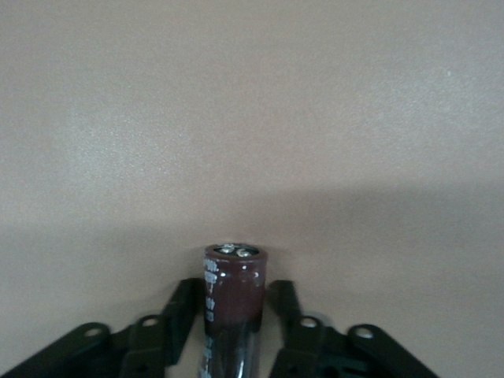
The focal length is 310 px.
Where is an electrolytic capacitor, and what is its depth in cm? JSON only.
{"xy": [235, 267], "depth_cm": 12.8}
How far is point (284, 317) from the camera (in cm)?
12.7
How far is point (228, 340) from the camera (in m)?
0.13
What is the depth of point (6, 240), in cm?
16.0
